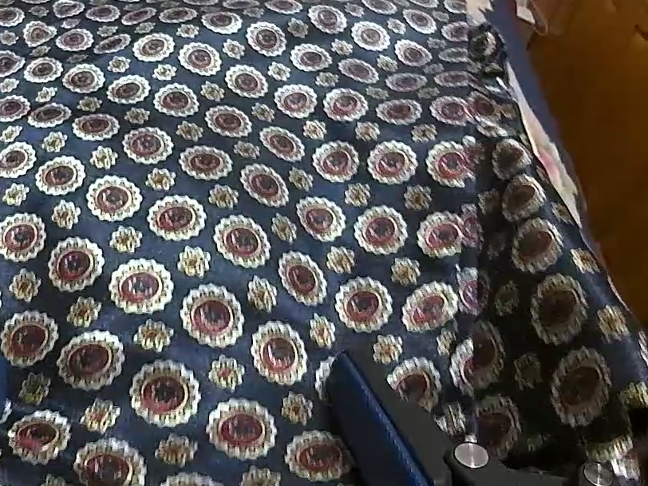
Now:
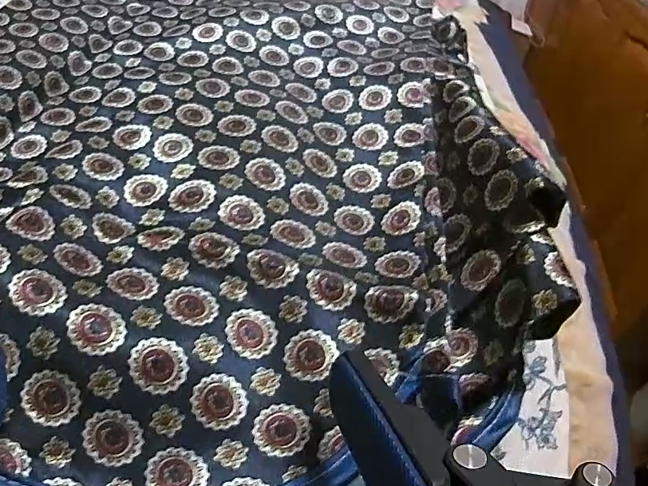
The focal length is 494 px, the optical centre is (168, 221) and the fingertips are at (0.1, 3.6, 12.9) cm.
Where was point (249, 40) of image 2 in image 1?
[212, 57]
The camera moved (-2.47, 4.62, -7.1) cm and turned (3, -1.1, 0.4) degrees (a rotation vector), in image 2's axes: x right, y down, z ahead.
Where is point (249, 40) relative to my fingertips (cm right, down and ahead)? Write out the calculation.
Match in image 1: (212, 57)
Lens distortion: too large to triangulate
Depth by eye ≈ 25.6 cm
Right of the camera ≈ 4.5 cm
Down from the camera ≈ -10.0 cm
From the fingertips = (right, down, depth) - fingertips = (4.5, -10.0, 25.6) - (0.1, 3.6, 12.9) = (4.4, -13.6, 12.7) cm
Between the fingers? no
